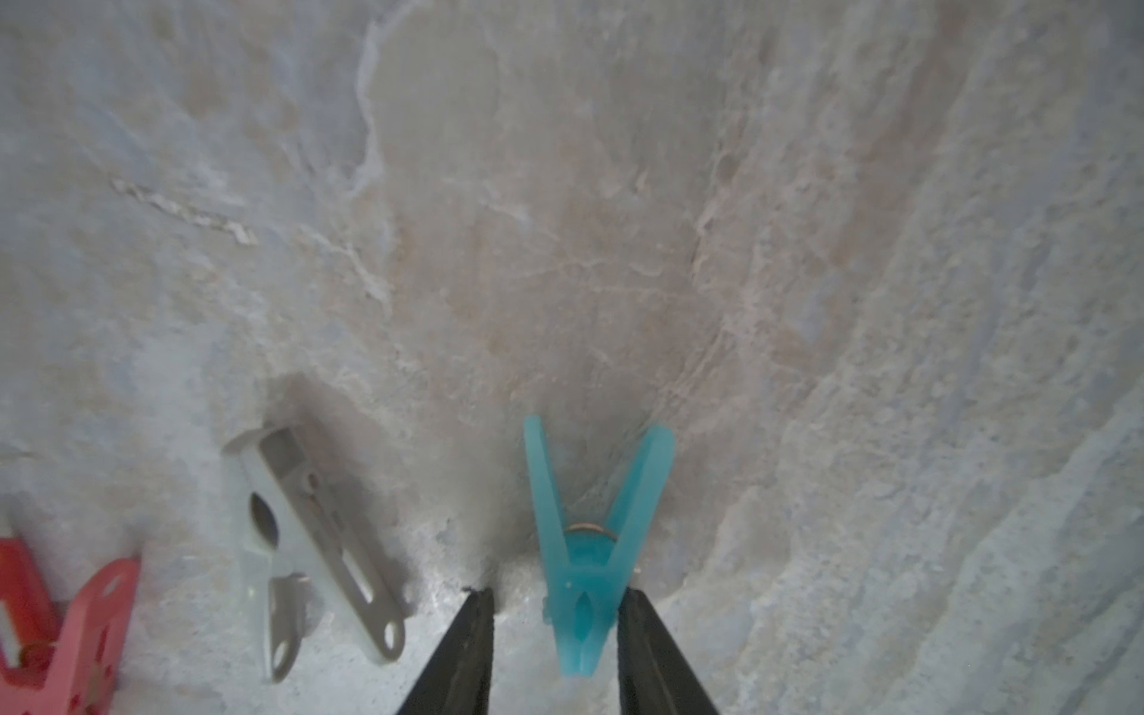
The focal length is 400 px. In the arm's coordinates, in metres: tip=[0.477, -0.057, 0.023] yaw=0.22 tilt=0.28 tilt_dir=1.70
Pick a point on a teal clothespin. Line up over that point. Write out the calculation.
Teal clothespin: pixel (588, 544)
Where the gripper would land: (557, 608)
Offset right in the picture ≈ 0.007 m
Offset up in the picture ≈ 0.018 m
Picture right, in the arm's axes = (cos(yaw), sin(yaw)) = (cos(0.22), sin(0.22)) = (0.976, 0.218)
Picture up, in the arm's axes = (-sin(yaw), cos(yaw)) = (-0.218, 0.976)
Move = offset right × picture right + offset up × picture up = 0.007 × (0.976, 0.218) + 0.018 × (-0.218, 0.976) = (0.003, 0.019) m
Target = tip + move = (0.477, -0.057) + (0.003, 0.019) = (0.480, -0.038) m
Length of the move = √(0.003² + 0.019²) = 0.019 m
Lined up before moving (within 0.02 m)? 0.019 < 0.02, so yes
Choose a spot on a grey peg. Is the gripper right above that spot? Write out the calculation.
Grey peg: pixel (309, 544)
Where the gripper would land: (557, 608)
Offset right in the picture ≈ -0.051 m
Offset up in the picture ≈ 0.021 m
Picture right, in the arm's axes = (cos(yaw), sin(yaw)) = (cos(0.22), sin(0.22)) = (0.976, 0.218)
Picture up, in the arm's axes = (-sin(yaw), cos(yaw)) = (-0.218, 0.976)
Move = offset right × picture right + offset up × picture up = -0.051 × (0.976, 0.218) + 0.021 × (-0.218, 0.976) = (-0.054, 0.009) m
Target = tip + move = (0.477, -0.057) + (-0.054, 0.009) = (0.423, -0.048) m
Length of the move = √((-0.054)² + 0.009²) = 0.055 m
Lined up (within 0.02 m)? 0.055 ≥ 0.02, so no
